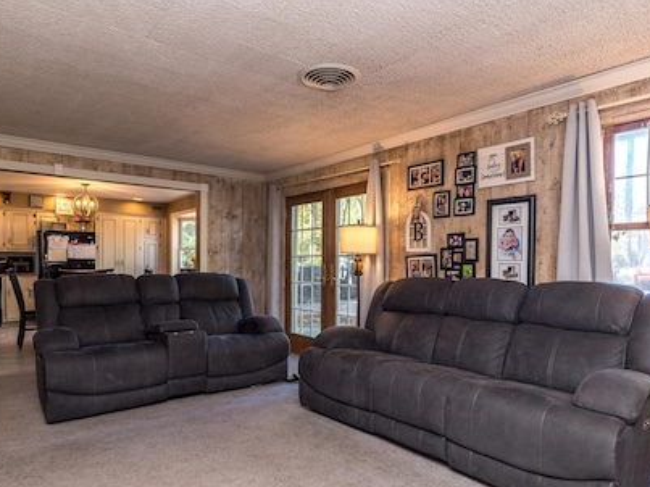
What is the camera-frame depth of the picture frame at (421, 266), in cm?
433.2
